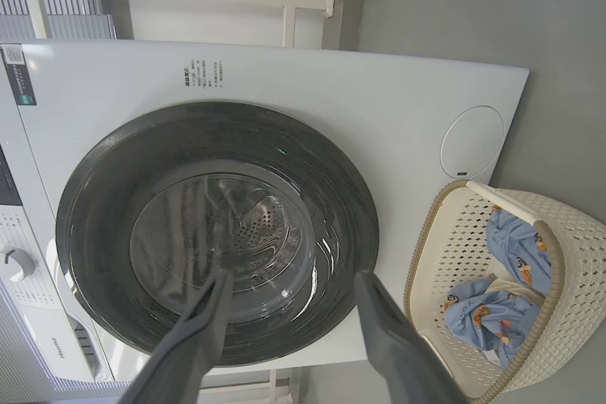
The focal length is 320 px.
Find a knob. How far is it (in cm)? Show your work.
Pixel: (12, 262)
Edges: (2, 248), (24, 278)
Span in pixels = √((24 - 2)² + (278 - 248)²) = 37 px
Real span ≈ 5.2 cm
Distance from the camera = focal length × real span / span in pixels = 320 × 5.2 / 37 = 45.0 cm
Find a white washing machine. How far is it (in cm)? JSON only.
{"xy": [156, 159], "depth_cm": 37.6}
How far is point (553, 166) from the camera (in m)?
0.42
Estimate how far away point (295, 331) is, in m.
0.56
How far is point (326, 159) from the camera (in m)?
0.40
